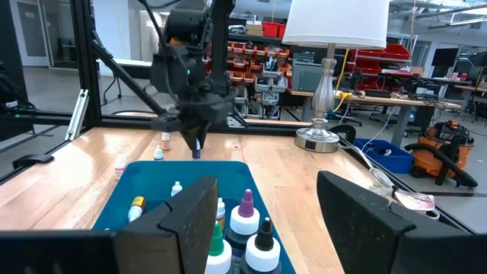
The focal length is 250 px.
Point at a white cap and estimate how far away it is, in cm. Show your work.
Location: (262, 259)
Edges: (246, 251), (278, 256)
Apparent span = √((278 - 246)² + (256 - 251)²) = 32 px
Physical span ≈ 2.5 cm
Depth = focal length · physical span / apparent span = 250 · 2.5 / 32 = 19.5 cm
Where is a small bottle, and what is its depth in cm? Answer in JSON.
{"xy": [157, 152], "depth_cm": 50.5}
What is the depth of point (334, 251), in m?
0.331
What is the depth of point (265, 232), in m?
0.195
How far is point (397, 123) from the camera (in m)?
2.884
